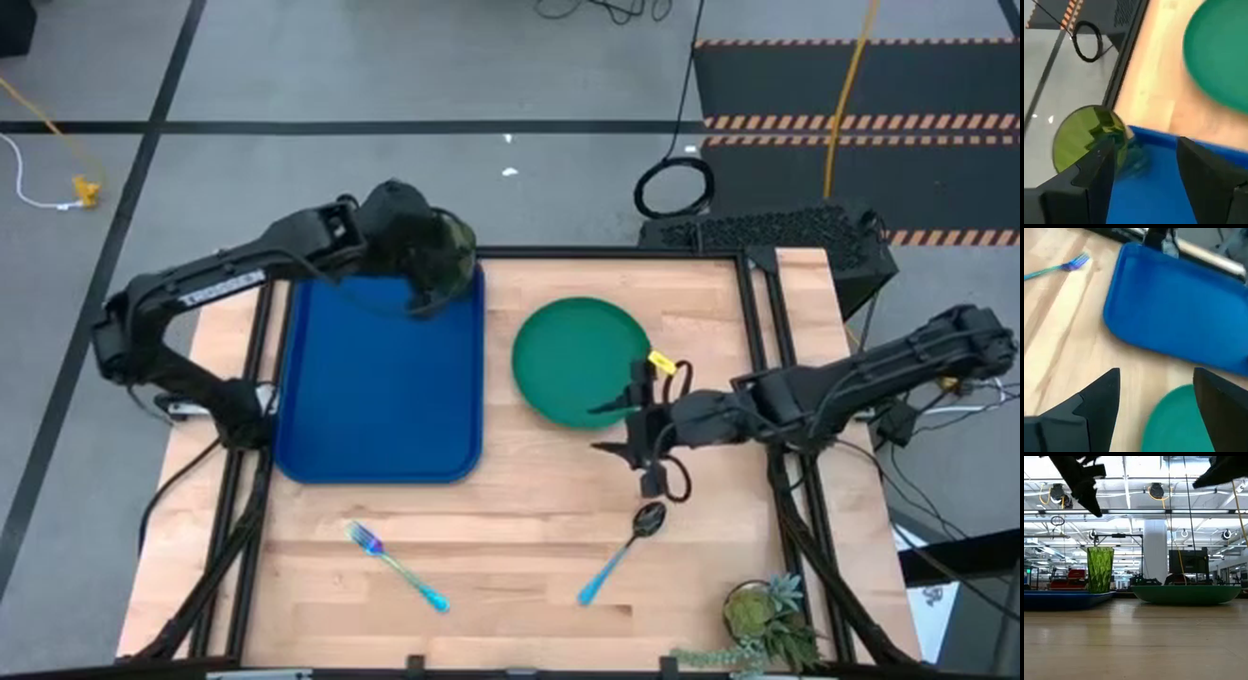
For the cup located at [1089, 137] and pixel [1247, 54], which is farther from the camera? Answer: Pixel [1247, 54]
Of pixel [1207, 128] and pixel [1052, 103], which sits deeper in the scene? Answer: Pixel [1052, 103]
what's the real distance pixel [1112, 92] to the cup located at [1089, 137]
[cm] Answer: Around 18.7 centimeters
